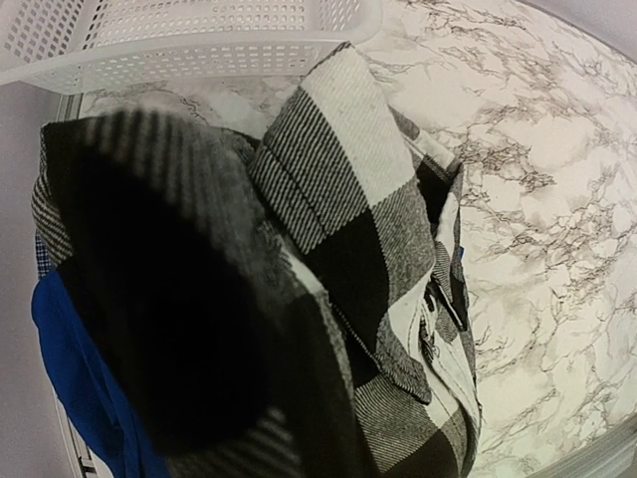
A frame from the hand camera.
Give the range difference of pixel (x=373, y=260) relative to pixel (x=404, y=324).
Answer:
-0.023 metres
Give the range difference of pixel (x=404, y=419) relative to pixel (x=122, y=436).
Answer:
-0.074 metres
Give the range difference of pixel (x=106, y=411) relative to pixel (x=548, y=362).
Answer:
-0.142 metres
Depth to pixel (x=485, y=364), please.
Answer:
0.312 metres
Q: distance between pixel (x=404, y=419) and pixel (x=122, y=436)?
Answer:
0.199 metres
